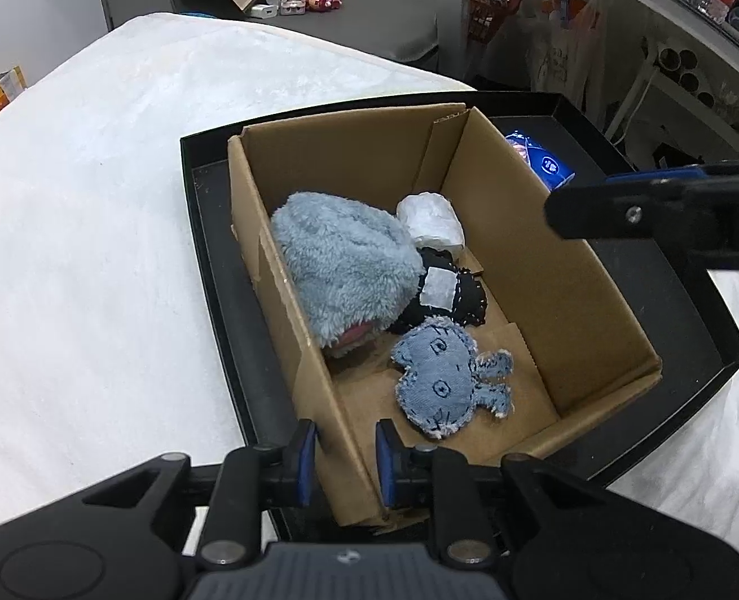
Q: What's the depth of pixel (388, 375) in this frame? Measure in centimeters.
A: 24.2 cm
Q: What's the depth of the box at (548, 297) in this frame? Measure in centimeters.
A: 23.5 cm
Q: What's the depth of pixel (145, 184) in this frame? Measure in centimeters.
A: 31.7 cm
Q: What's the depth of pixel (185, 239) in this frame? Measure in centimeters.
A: 28.8 cm
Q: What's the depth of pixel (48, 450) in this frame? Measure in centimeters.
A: 19.3 cm
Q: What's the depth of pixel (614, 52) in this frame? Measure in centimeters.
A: 56.4 cm
